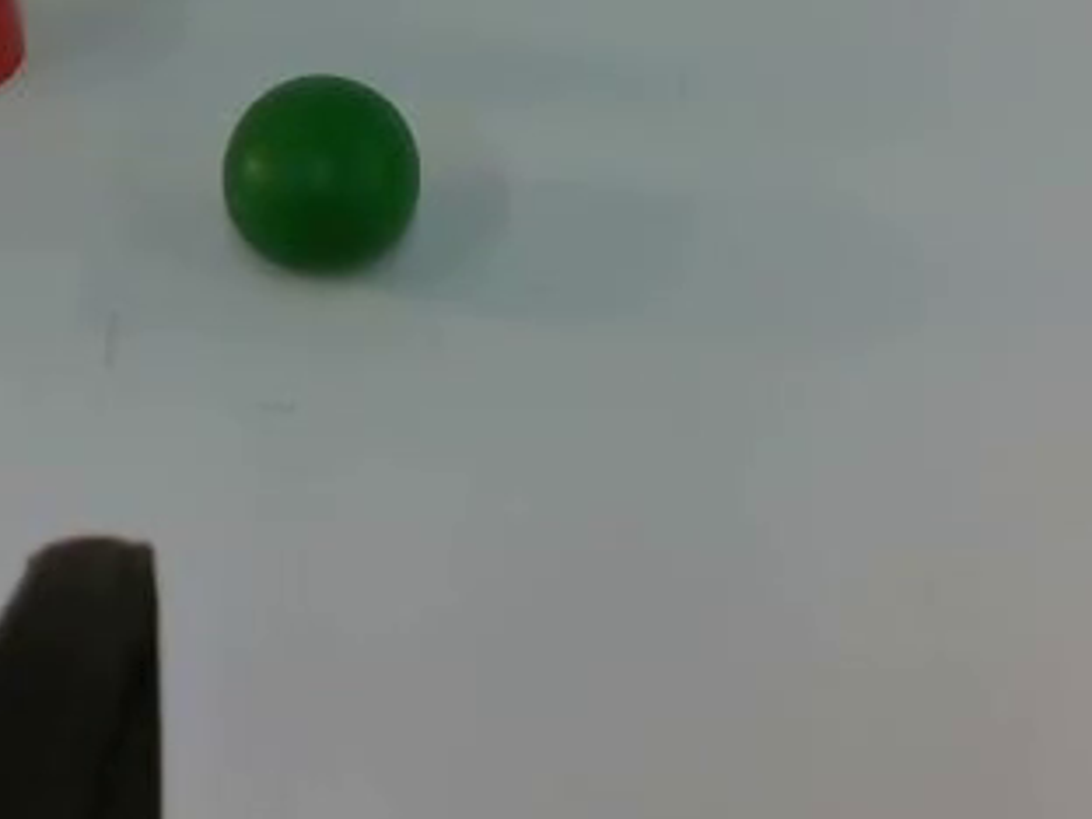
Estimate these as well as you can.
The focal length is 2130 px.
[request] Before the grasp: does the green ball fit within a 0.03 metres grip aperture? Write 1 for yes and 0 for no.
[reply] 0
